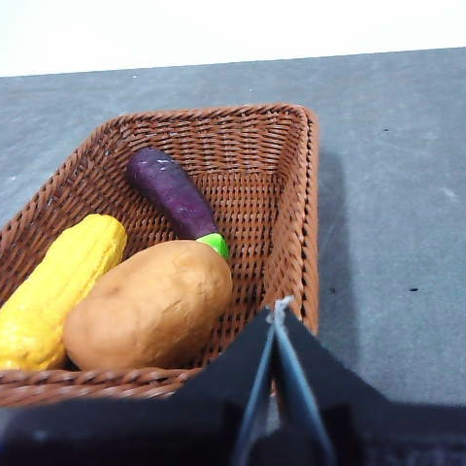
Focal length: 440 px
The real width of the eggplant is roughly 3 cm.
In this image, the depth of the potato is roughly 21 cm.
